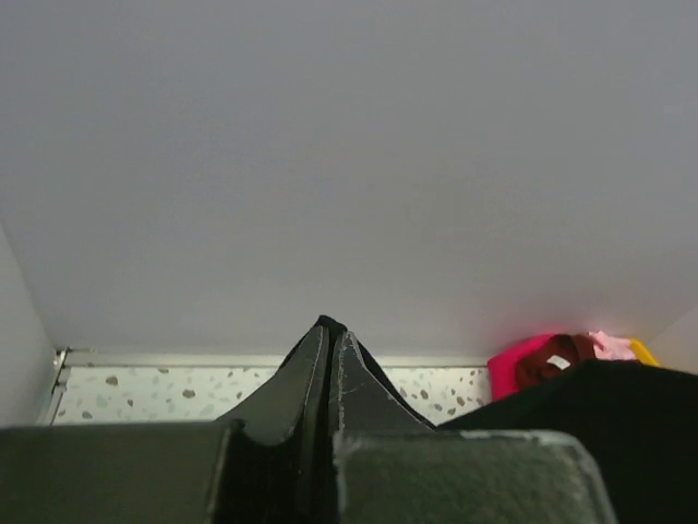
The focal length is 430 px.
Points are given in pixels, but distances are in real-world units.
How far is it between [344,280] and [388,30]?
35.2cm

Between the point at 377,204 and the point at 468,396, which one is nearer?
the point at 377,204

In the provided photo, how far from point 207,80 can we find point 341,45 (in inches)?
5.35

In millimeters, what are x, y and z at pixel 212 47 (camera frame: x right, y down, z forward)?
(-135, -204, 394)

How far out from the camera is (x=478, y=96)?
471 mm

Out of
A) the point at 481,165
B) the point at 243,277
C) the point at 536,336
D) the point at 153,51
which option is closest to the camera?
the point at 153,51

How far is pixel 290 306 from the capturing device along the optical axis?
26.55 inches

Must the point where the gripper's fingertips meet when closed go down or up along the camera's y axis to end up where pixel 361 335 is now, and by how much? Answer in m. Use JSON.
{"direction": "down", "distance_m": 0.101}

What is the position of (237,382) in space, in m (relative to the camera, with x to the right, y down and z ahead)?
(-0.196, 0.193, 0.700)

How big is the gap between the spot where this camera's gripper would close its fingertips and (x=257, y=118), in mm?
365

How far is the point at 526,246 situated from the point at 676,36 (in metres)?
0.309

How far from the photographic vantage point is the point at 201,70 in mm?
408

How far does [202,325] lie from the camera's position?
677 millimetres

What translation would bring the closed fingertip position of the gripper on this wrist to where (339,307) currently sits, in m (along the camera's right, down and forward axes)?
(-0.018, 0.044, 0.547)

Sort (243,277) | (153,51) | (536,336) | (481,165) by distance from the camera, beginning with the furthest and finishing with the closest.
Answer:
(536,336)
(243,277)
(481,165)
(153,51)

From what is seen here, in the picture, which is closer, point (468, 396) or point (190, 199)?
point (190, 199)

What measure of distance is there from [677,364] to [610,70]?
2.401 ft

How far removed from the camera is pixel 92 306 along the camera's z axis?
0.609 metres

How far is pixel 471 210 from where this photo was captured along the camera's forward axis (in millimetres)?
589

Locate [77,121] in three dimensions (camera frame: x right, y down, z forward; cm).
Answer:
(-28.1, -14.5, 42.4)

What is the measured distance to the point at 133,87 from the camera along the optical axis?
16.14 inches

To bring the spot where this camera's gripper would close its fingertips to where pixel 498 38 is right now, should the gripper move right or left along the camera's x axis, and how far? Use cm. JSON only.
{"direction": "right", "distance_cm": 15.4}

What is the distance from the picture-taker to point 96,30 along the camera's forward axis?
371 millimetres

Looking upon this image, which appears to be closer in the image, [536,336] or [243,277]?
[243,277]

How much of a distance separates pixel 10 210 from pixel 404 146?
46.0 centimetres

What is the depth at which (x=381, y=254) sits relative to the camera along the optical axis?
624 mm

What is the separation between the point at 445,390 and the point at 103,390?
57.3 cm
